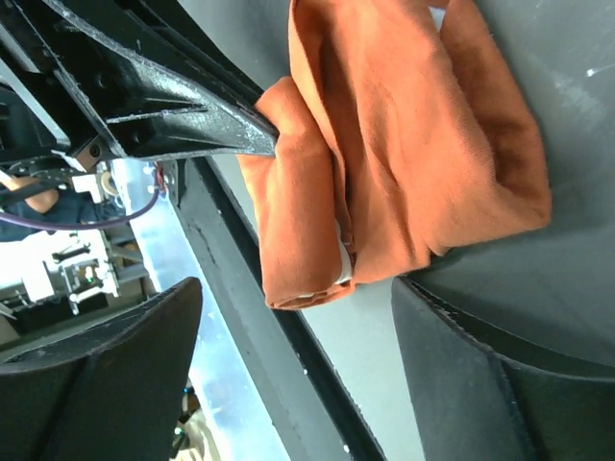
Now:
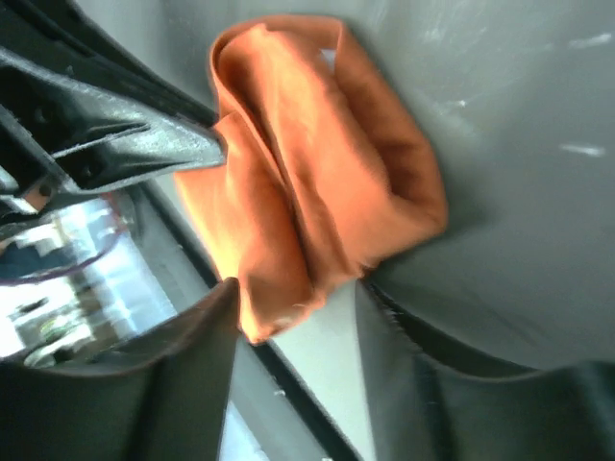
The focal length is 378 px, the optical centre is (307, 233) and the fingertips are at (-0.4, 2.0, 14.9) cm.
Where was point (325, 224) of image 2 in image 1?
[395, 203]
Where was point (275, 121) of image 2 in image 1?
[357, 82]
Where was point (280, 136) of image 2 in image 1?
[359, 101]
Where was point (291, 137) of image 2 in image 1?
[371, 103]
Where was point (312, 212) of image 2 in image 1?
[381, 189]
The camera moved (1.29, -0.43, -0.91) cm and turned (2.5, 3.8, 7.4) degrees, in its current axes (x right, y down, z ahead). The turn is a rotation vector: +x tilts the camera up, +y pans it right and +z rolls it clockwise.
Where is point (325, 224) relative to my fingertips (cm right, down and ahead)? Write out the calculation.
Same point in image 1: (395, 203)
Lens distortion: small
With the camera's turn undone = (395, 203) rotated by (-2.5, -3.8, -7.4) degrees = (365, 210)
Shift in x = 365 - 325 = 40 px
Pixels from centre = 365 - 307 = 58 px
Depth = (focal length * move right - pixels from centre * move ahead) / shift = (378 * 1.29 - 58 * (-0.91)) / 40 = (487.62 - (-52.78)) / 40 = 540.4 / 40 = 13.5 cm
Right of the camera = (x - centre x) * depth / focal length = (325 - 307) * 13.5 / 378 = 0.6 cm
Down from the camera = (y - centre y) * depth / focal length = (224 - 233) * 13.5 / 378 = -0.3 cm
Offset = (right, down, depth) - fingertips = (0.6, -0.3, 13.5) - (-0.4, 2.0, 14.9) = (1.0, -2.3, -1.4) cm
Is that point where the fingertips would close? no
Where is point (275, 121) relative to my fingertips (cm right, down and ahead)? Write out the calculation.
Same point in image 1: (357, 82)
Lens distortion: small
With the camera's turn undone = (357, 82) rotated by (-2.5, -3.8, -7.4) degrees = (313, 98)
Shift in x = 313 - 275 = 38 px
Pixels from centre = 313 - 307 = 6 px
Depth = (focal length * move right - pixels from centre * move ahead) / shift = (378 * 1.29 - 6 * (-0.91)) / 38 = (487.62 - (-5.46)) / 38 = 493.08 / 38 = 13.0 cm
Right of the camera = (x - centre x) * depth / focal length = (275 - 307) * 13.0 / 378 = -1.1 cm
Down from the camera = (y - centre y) * depth / focal length = (121 - 233) * 13.0 / 378 = -3.9 cm
Offset = (right, down, depth) - fingertips = (-1.1, -3.9, 13.0) - (-0.4, 2.0, 14.9) = (-0.7, -5.9, -1.9) cm
Is that point where the fingertips would close? no
